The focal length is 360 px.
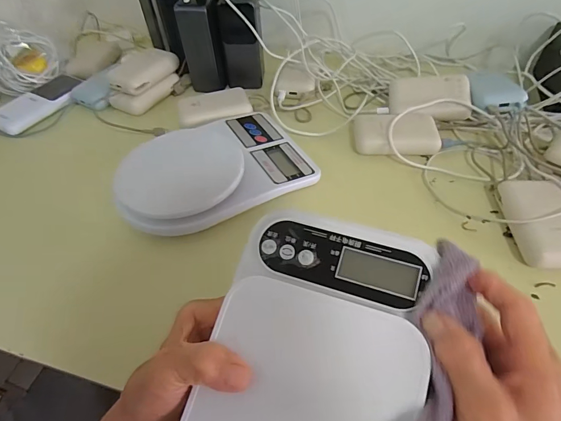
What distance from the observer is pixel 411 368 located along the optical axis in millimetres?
212

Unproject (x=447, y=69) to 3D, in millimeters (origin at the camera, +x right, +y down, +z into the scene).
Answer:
(282, -238, 604)

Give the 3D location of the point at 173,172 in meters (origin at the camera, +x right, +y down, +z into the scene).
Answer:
(-0.119, -0.042, 0.401)

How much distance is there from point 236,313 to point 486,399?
0.488 feet

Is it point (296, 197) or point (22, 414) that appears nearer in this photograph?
point (296, 197)

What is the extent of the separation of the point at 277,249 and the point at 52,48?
0.596 meters

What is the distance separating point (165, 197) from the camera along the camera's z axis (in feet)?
1.239

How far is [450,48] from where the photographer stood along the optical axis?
1.962 feet

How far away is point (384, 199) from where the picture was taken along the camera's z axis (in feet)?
1.361

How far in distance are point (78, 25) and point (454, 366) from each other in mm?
771

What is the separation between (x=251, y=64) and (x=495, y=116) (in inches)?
13.77

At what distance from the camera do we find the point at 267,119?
19.80 inches

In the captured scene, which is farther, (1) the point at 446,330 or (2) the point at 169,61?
(2) the point at 169,61

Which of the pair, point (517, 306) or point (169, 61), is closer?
point (517, 306)

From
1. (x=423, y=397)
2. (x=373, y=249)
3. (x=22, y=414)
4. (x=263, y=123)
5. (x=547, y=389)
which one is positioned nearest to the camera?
(x=547, y=389)

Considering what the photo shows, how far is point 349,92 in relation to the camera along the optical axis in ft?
1.837

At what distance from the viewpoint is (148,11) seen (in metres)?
0.596

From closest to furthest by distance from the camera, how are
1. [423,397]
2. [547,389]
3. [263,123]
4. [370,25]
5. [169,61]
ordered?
[547,389]
[423,397]
[263,123]
[169,61]
[370,25]

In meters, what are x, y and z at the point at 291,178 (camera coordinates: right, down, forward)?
(0.013, -0.038, 0.420)

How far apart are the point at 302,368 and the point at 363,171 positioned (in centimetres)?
27.6

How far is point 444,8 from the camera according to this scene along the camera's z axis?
603 millimetres

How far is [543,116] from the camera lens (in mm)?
475

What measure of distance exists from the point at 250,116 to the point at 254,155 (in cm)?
9.4
